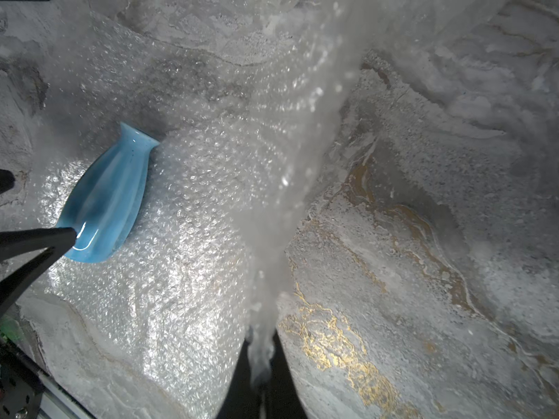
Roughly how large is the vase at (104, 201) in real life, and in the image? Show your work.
True size ≈ 13.5 cm
Edges: (76, 260), (140, 131)
Size in pixels = sqrt((140 - 76)^2 + (260 - 131)^2) = 144 px
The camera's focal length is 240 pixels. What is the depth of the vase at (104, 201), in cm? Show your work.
Distance = focal length * true size / size in pixels = 240 * 13.5 / 144 = 22.5 cm
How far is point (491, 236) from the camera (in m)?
0.161
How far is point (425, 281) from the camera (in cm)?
17.2
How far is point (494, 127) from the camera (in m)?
0.162
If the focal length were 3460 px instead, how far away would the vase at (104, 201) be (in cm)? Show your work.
Distance = focal length * true size / size in pixels = 3460 * 13.5 / 144 = 324.4 cm
